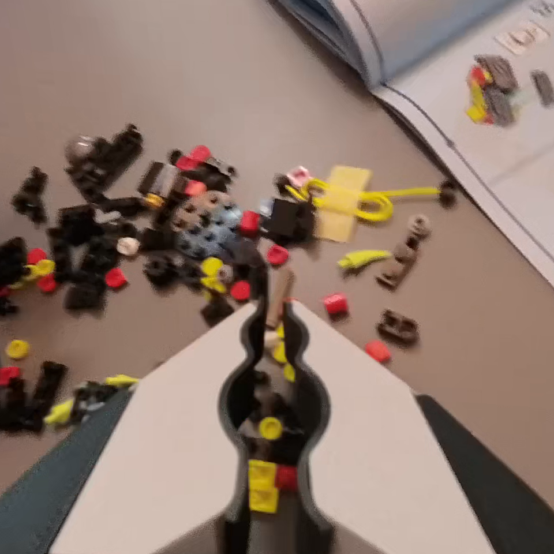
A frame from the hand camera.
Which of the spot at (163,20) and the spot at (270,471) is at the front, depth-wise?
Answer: spot at (270,471)
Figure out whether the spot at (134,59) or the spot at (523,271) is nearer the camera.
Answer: spot at (523,271)
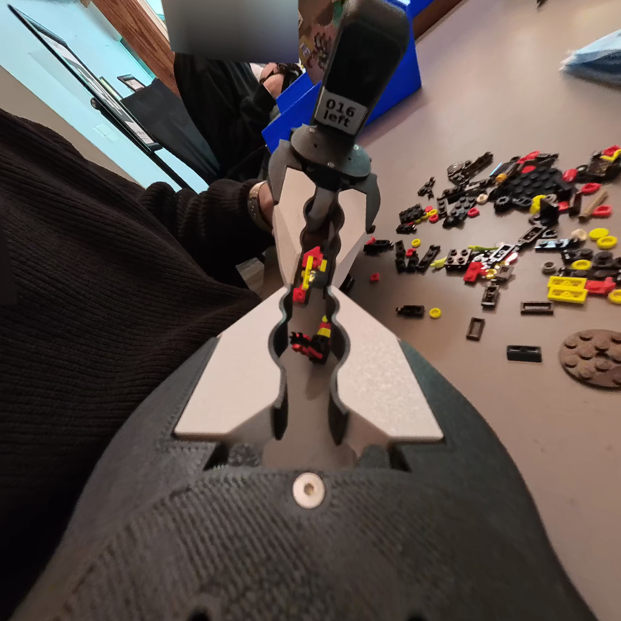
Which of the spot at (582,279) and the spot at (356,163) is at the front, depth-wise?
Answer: spot at (582,279)
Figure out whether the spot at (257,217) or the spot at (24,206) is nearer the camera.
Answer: spot at (24,206)
